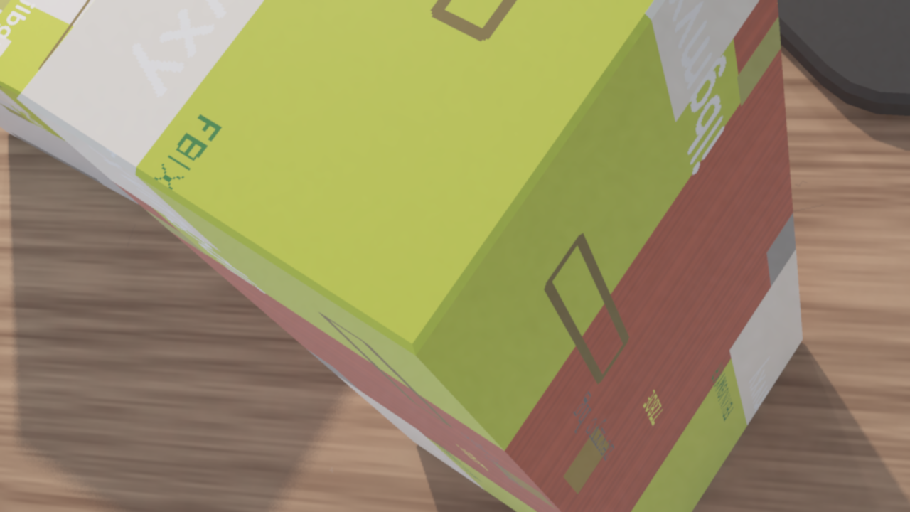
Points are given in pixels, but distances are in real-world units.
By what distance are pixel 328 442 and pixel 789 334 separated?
119 millimetres

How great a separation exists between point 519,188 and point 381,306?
20 millimetres

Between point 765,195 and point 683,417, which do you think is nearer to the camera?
point 765,195

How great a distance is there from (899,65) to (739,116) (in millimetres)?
152

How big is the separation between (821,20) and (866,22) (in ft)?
0.036

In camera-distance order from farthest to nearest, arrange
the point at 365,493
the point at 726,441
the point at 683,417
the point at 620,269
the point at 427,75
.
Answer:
1. the point at 365,493
2. the point at 726,441
3. the point at 683,417
4. the point at 620,269
5. the point at 427,75

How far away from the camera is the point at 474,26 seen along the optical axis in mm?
159

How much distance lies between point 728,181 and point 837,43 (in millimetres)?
145

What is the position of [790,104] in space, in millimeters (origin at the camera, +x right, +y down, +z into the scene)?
(87, -39, 345)

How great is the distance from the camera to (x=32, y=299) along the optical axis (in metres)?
0.383

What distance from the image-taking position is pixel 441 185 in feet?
0.498

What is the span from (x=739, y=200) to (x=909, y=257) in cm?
12.1

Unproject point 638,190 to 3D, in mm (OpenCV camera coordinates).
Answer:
(24, -9, 178)

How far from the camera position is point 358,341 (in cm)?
17.6

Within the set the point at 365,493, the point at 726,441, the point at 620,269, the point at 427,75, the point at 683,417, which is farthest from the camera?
the point at 365,493

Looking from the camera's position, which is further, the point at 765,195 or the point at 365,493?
the point at 365,493

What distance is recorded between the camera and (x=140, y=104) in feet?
0.548

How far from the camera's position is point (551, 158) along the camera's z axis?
15.0 cm

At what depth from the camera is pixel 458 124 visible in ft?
0.506

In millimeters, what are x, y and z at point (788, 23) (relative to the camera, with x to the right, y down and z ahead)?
(85, -60, 343)

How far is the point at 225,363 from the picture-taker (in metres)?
0.360

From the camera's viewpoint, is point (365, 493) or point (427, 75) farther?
point (365, 493)

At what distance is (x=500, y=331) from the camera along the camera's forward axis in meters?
0.162
